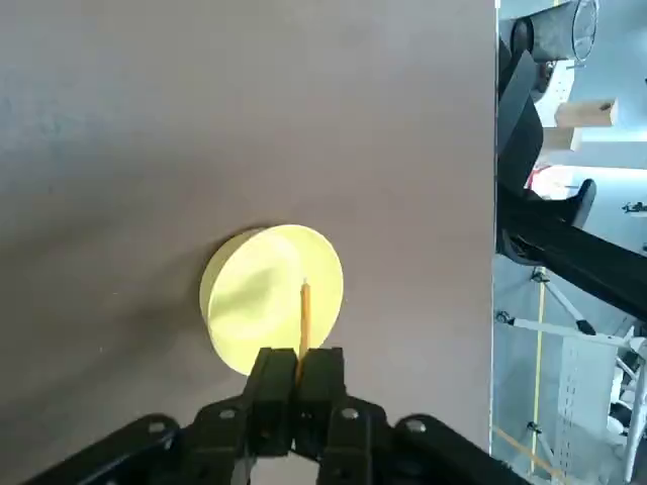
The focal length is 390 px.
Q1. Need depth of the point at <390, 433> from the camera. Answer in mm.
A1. 103 millimeters

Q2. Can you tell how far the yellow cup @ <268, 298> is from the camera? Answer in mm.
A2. 337 millimeters

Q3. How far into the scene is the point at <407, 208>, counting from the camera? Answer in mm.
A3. 434 millimeters

